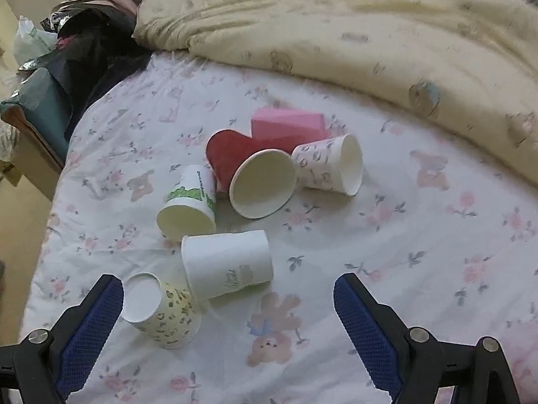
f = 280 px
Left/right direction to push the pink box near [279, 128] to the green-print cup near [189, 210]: left.
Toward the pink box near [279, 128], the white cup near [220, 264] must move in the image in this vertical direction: up.
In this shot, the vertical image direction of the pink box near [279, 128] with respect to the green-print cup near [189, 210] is up.
